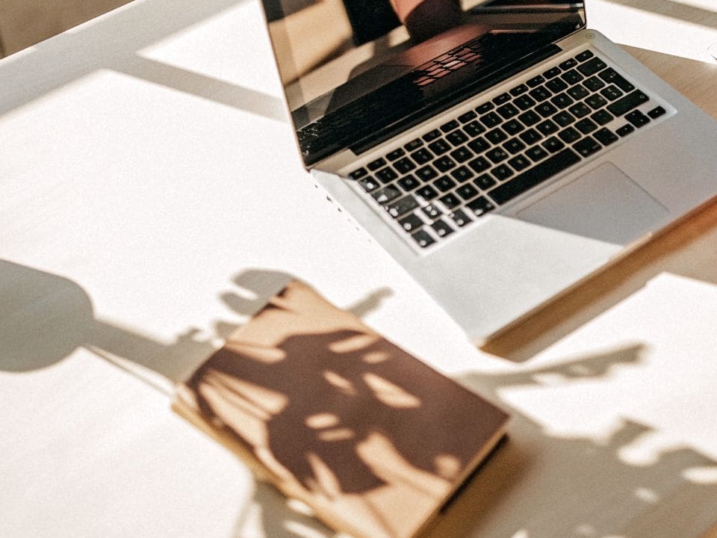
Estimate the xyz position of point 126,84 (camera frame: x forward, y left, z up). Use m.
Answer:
(1.13, 0.27, 0.21)

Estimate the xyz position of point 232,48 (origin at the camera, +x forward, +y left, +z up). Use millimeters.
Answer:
(1155, 149, 262)

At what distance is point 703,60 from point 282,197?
51cm

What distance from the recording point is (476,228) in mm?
938

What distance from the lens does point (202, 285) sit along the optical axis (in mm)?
962

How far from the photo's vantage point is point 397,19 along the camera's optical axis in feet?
3.24

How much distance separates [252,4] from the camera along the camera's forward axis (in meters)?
1.20

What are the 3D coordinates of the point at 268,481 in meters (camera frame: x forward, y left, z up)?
(0.84, 0.08, -0.18)

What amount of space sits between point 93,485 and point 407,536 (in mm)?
277

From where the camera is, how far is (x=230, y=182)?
3.39 feet

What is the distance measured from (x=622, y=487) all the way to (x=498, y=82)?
0.46 meters

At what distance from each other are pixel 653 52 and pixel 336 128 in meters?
0.40

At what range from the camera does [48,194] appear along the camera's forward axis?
104 cm

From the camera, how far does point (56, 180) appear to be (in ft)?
3.45

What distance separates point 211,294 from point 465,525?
1.10 feet

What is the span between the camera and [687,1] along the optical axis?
1157 millimetres

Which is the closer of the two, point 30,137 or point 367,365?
point 367,365

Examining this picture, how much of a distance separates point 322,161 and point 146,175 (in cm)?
19

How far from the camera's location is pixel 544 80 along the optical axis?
3.42ft

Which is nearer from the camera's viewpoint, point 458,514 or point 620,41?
point 458,514
